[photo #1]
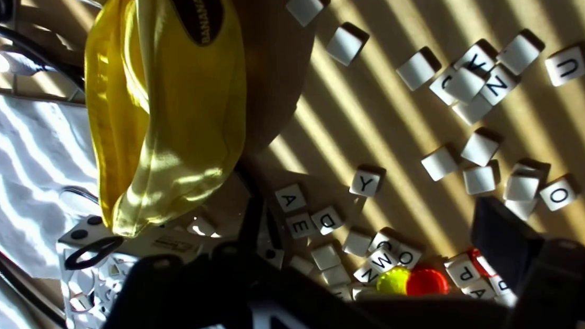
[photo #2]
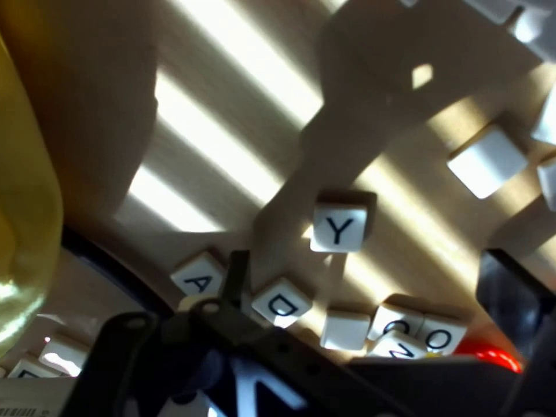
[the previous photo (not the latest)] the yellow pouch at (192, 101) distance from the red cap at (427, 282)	8.5 inches
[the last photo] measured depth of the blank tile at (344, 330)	7.0 inches
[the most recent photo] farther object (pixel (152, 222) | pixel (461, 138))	Pixel (152, 222)
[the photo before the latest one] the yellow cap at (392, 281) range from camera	11.8 inches
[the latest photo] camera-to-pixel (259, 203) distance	6.1 inches
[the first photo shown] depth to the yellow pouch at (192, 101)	9.4 inches
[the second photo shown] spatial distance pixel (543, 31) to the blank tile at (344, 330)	4.9 inches
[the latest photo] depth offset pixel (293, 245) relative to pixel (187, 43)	1.3 inches
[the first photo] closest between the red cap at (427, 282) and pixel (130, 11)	Pixel (130, 11)
